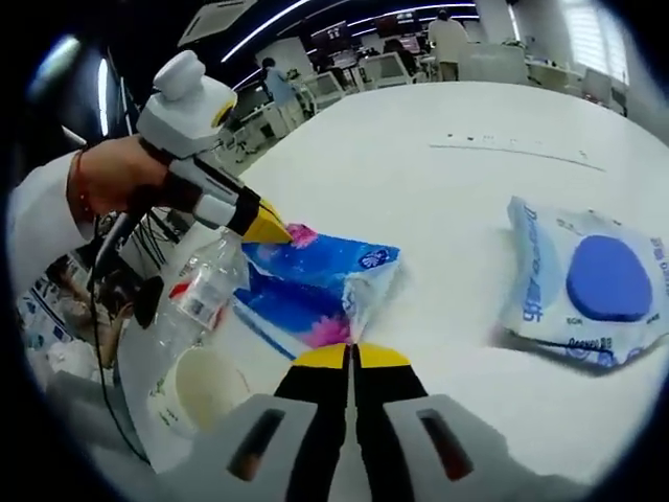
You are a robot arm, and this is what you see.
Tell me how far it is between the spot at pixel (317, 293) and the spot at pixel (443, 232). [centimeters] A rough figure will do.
11
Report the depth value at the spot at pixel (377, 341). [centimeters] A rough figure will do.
13
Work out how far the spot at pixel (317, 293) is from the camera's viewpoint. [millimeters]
145
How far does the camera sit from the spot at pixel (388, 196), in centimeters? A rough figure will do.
23
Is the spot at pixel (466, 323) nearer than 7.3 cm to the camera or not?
nope
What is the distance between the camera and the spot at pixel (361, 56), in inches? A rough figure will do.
90
